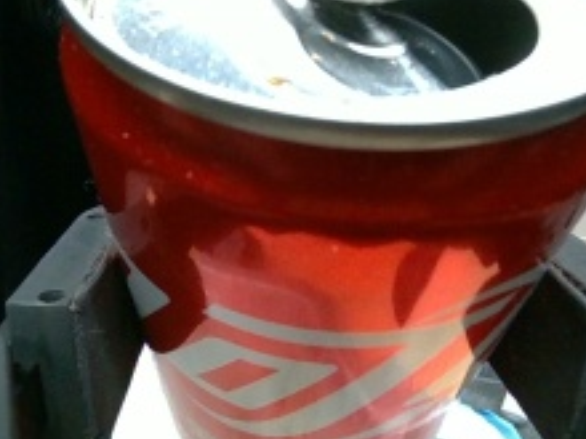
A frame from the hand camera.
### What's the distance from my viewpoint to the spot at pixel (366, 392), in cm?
7.1 centimetres

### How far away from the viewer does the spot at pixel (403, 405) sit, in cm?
7.5 centimetres

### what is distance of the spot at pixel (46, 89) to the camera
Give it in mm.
1214 millimetres

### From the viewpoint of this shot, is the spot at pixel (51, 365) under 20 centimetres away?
yes

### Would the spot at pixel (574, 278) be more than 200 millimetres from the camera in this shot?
no

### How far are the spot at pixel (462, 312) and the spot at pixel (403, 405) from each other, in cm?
1.8 centimetres

